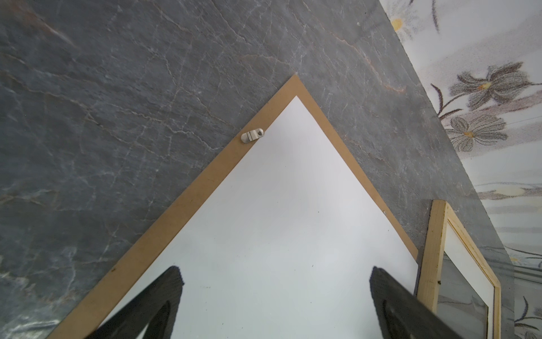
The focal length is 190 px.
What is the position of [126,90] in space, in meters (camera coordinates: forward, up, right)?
(0.122, 0.047, -0.097)

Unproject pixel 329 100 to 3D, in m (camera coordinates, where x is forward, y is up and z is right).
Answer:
(0.223, 0.074, 0.061)

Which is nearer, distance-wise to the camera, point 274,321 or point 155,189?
point 155,189

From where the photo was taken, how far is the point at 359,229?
8.77 inches

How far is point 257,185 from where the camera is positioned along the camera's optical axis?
0.523 ft

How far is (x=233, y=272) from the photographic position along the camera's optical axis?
0.465ft

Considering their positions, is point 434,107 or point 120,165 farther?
point 434,107

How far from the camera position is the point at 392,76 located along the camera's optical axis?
1.020 ft

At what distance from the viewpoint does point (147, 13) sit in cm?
13.2

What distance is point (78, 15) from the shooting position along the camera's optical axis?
113mm

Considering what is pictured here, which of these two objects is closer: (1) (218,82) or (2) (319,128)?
(1) (218,82)

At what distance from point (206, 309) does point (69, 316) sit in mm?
70

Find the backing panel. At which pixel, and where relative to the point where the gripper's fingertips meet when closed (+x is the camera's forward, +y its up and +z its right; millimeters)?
(202,189), offset (43, 36, -54)

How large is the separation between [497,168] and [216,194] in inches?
25.62

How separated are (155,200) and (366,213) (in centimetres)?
22.1

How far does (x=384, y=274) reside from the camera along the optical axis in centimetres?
8.5

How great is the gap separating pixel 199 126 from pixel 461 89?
19.66 inches

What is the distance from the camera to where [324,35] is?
0.757 feet
